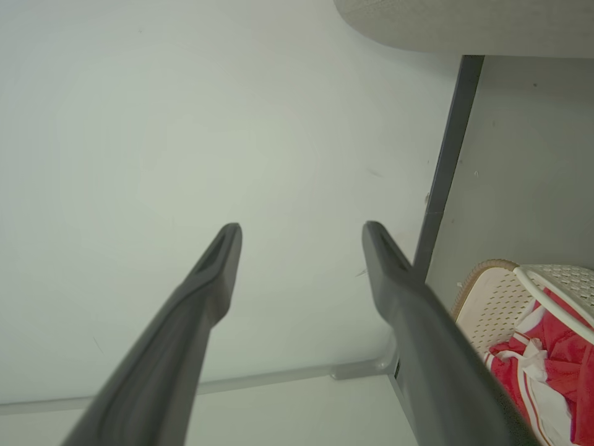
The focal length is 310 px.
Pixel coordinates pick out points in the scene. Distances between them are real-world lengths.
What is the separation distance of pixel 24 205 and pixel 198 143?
13.12 inches

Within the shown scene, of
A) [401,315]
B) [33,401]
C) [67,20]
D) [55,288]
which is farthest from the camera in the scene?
[33,401]

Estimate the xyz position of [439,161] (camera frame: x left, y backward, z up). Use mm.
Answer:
(-300, -647, 130)

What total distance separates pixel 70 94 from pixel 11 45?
9.4 centimetres

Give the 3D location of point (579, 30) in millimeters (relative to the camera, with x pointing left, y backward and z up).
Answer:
(-156, -163, 106)

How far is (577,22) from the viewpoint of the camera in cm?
15.5

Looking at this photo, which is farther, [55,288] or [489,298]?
[55,288]

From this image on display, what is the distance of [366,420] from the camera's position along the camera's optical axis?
77.1 centimetres

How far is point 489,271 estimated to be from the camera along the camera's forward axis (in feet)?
1.35

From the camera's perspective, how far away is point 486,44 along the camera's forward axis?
24.2cm

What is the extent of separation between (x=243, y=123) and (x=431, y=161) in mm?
397

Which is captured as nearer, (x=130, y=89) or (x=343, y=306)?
(x=130, y=89)

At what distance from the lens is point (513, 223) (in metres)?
0.54

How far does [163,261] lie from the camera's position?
0.63 meters

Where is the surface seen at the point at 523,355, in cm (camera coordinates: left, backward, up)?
(-34.2, -46.3, -20.1)

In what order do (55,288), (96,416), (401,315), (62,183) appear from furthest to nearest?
(55,288) → (62,183) → (401,315) → (96,416)

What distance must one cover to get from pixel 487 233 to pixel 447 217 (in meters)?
0.12

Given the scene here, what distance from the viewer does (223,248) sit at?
95 mm

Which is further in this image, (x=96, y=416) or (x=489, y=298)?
(x=489, y=298)

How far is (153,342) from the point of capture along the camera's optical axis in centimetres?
6.3

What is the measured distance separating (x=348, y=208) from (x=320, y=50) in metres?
0.31

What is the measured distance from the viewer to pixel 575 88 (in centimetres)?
41.3

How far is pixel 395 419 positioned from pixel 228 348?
1.514 feet
